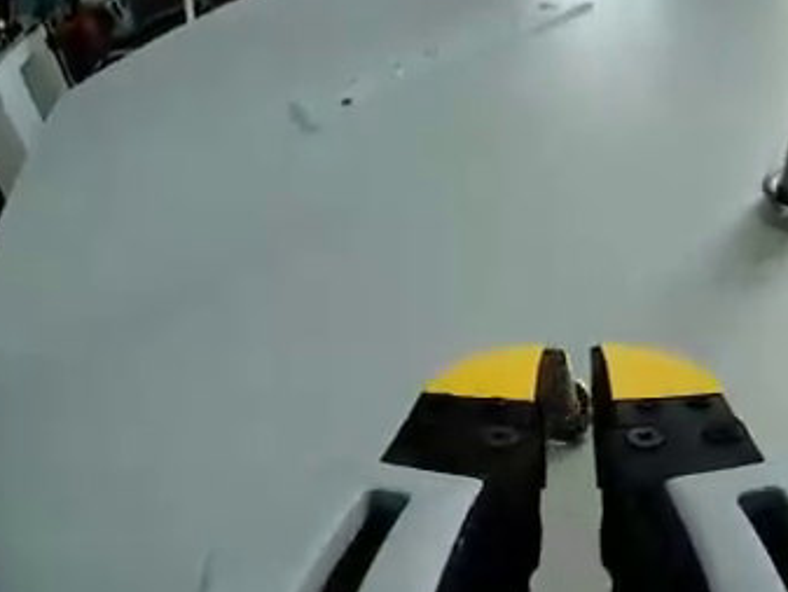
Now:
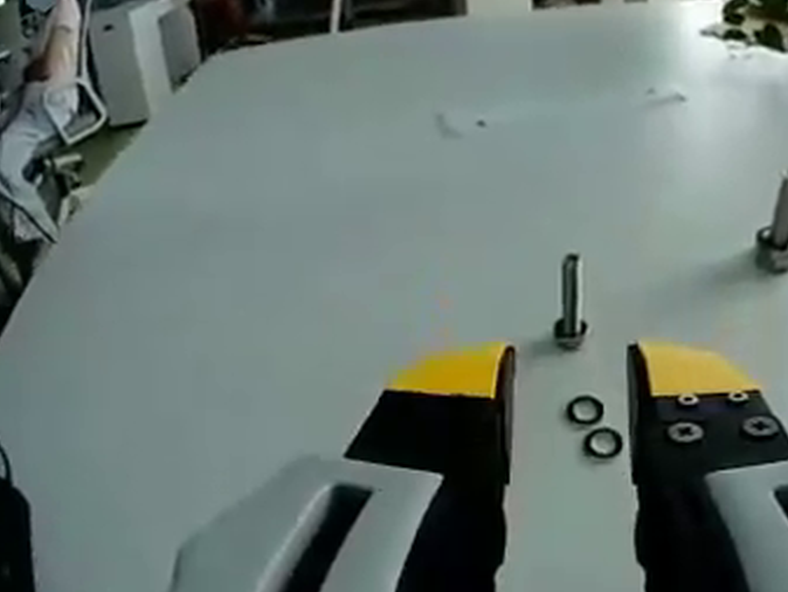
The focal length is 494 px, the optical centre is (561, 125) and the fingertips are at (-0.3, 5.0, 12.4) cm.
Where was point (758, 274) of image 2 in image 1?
[779, 239]
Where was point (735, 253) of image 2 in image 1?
[739, 214]
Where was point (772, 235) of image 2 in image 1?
[785, 184]
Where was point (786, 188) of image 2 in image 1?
out of view
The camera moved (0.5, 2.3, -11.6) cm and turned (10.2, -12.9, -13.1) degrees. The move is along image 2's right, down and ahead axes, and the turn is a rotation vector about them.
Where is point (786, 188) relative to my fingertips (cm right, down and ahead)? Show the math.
Match in image 1: out of view, so can't triangulate
Estimated depth ≈ 30.0 cm
Right of the camera ≈ 14.8 cm
Down from the camera ≈ 4.1 cm
Offset = (right, down, depth) - fingertips = (14.8, 4.1, 30.0) - (-0.3, 5.0, 12.4) = (15.1, -0.9, 17.6) cm
Would the fingertips close on that exact spot? no
